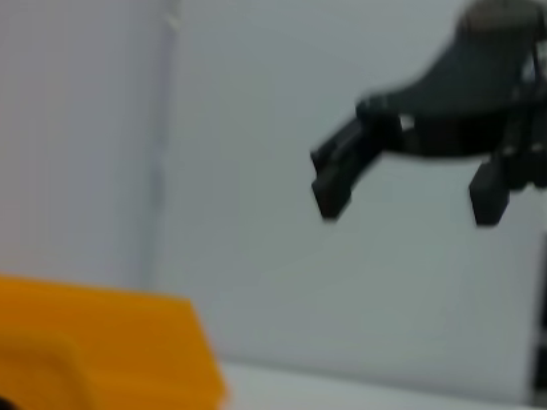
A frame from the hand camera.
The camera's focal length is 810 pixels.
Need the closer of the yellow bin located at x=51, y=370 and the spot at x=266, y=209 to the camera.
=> The yellow bin located at x=51, y=370.
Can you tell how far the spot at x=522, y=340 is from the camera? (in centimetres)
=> ~76.9cm.
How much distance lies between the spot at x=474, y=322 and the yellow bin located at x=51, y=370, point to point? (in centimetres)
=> ~48.4cm.
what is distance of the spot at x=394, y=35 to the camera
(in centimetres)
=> ~79.6cm.
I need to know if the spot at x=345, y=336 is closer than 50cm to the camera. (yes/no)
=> No.
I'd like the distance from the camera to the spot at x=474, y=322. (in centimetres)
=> ~78.4cm.
